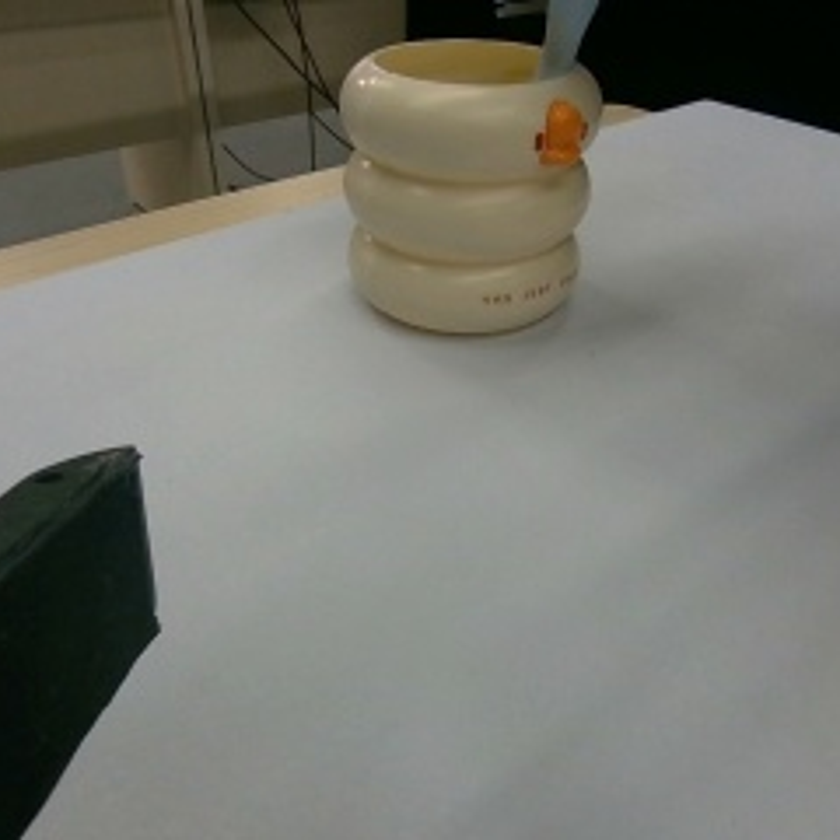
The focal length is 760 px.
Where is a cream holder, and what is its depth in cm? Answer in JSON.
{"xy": [470, 131], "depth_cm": 26.6}
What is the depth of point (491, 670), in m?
0.195
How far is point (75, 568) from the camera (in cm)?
7.2
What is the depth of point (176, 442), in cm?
26.2
